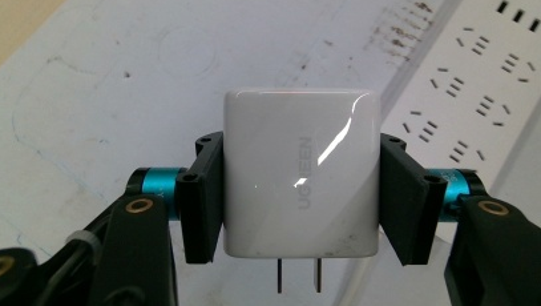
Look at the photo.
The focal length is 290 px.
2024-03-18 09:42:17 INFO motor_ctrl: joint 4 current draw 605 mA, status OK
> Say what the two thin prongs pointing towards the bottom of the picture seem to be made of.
Metal
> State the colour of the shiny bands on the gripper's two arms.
Teal blue
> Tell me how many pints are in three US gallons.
There are 24 US pints in three US gallons.
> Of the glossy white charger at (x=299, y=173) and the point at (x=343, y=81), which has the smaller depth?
The glossy white charger at (x=299, y=173)
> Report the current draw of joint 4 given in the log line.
The current draw of joint 4 is 605 mA.
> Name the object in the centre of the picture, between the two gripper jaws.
A plug-in charger
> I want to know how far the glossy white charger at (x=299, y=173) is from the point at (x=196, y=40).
20.4 cm
